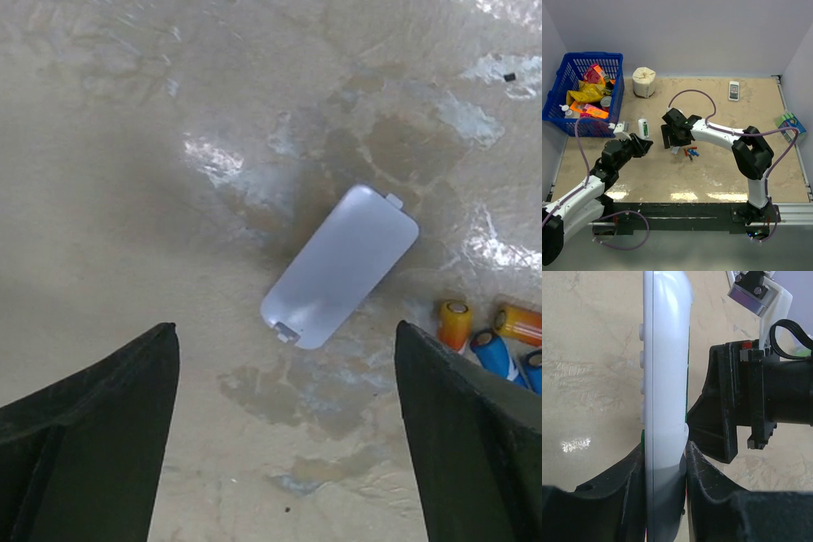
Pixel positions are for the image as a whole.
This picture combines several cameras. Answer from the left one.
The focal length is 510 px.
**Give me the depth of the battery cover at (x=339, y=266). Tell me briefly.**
Somewhere near 17.3 cm.

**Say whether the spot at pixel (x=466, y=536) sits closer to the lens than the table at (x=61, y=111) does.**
Yes.

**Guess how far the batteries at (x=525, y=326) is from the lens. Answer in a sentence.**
It's about 16.3 cm away.

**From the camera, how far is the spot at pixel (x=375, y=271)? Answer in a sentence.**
The camera is 17.3 cm from the spot at pixel (x=375, y=271).

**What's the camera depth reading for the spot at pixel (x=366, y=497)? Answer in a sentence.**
The camera is 22.3 cm from the spot at pixel (x=366, y=497).

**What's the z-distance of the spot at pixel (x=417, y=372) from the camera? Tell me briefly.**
Approximately 12.0 cm.

